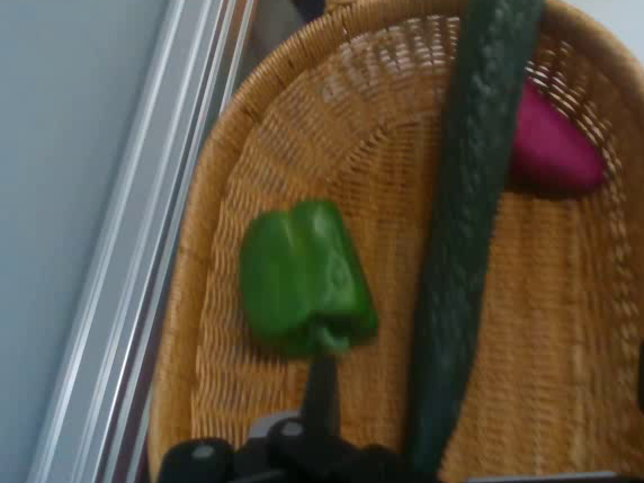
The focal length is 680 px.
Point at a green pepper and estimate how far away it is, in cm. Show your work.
Position in the image: (307, 279)
Endpoints: (240, 302), (359, 265)
Size in pixels = sqrt((359 - 240)^2 + (302 - 265)^2) = 125 px
Real size ≈ 6.8 cm
Distance from the camera = focal length * real size / size in pixels = 680 * 6.8 / 125 = 37.0 cm
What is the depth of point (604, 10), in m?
0.436
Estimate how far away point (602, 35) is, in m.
0.354
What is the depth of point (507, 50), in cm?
33.7
